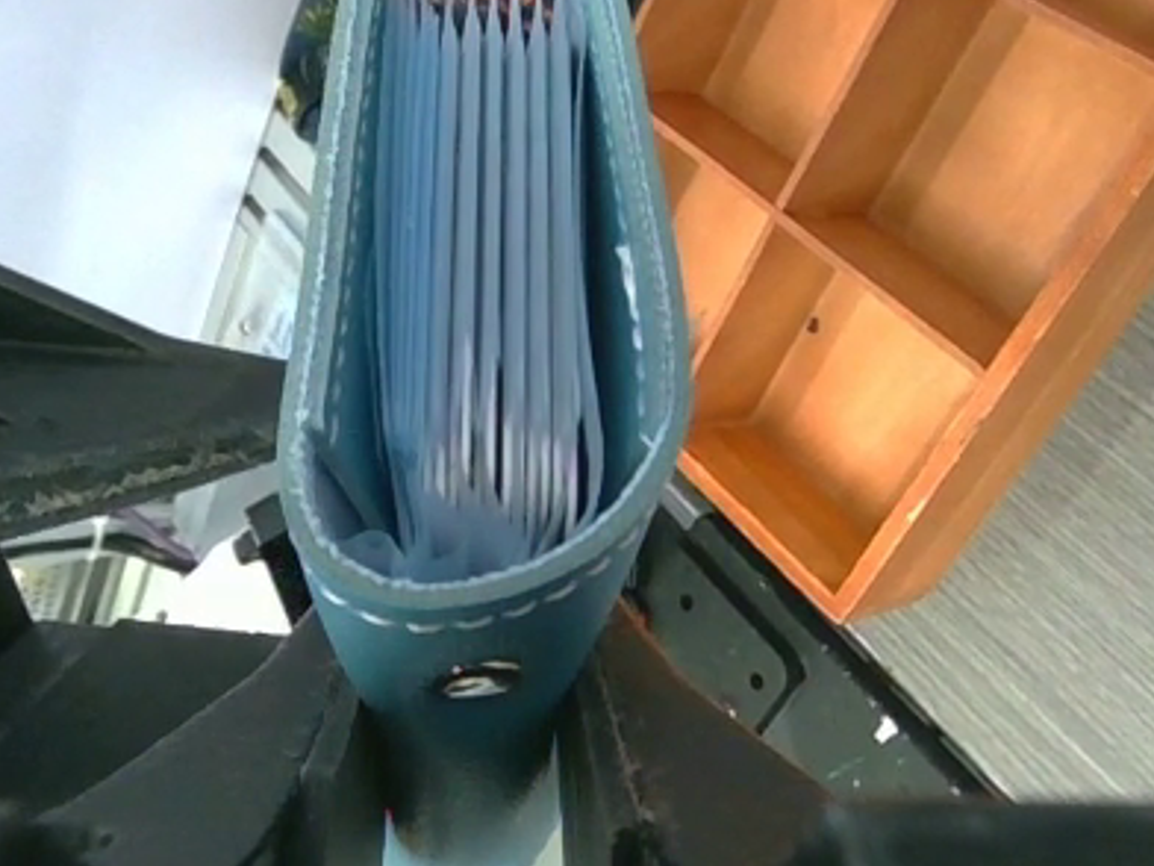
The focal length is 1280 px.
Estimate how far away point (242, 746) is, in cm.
9.1
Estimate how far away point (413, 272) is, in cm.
9.9
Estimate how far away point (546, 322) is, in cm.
9.7
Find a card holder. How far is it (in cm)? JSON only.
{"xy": [481, 428], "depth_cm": 9.3}
